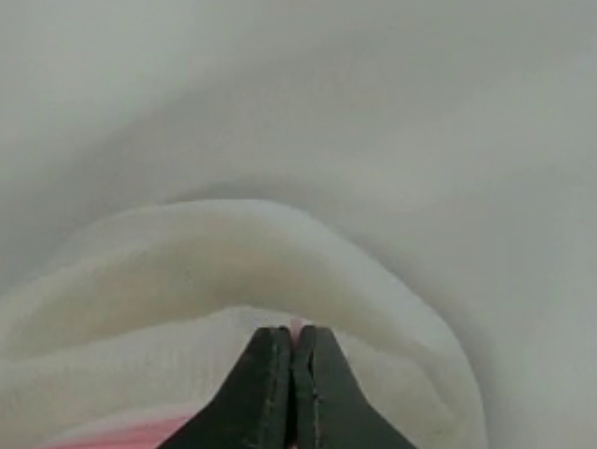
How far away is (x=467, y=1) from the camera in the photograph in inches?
10.47

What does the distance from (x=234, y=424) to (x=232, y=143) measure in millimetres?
223

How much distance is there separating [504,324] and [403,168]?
57 millimetres

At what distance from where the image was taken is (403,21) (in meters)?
0.28

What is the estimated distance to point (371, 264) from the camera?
289 millimetres

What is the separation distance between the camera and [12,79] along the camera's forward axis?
370 mm

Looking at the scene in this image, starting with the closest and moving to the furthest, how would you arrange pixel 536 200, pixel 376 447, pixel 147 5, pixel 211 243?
pixel 376 447 → pixel 536 200 → pixel 211 243 → pixel 147 5

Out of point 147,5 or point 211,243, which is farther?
point 147,5

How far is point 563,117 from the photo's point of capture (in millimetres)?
255

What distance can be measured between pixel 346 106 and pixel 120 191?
0.341 feet

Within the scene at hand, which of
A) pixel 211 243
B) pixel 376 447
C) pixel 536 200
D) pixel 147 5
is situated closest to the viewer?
pixel 376 447

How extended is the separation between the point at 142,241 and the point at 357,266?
0.243 ft

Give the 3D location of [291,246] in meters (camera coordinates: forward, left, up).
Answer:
(0.289, 0.002, -0.007)

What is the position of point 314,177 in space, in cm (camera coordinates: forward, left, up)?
(30.0, -0.5, 1.6)

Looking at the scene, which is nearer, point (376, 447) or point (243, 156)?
point (376, 447)

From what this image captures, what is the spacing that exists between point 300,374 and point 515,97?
6.54 inches

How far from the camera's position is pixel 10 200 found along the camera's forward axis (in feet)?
1.25

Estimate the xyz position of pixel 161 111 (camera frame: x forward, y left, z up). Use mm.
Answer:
(331, 51, 42)

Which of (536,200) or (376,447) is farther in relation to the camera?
(536,200)

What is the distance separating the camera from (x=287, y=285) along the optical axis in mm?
287

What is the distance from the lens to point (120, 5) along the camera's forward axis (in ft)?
1.10

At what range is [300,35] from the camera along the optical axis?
297 mm

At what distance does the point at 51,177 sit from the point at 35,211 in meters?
0.02
